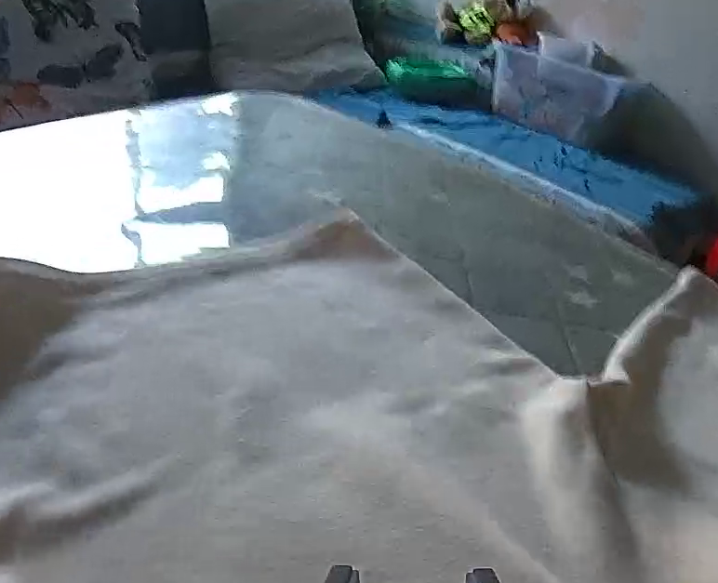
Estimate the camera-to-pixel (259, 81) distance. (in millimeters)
That's 2109 millimeters.
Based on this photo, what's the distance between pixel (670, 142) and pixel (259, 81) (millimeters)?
Straight line: 1309 millimeters.
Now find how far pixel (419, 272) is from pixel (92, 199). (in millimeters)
Looks like 230 millimeters.
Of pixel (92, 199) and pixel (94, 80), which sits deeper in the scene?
I think pixel (94, 80).
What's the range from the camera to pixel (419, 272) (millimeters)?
Its depth is about 388 millimeters.
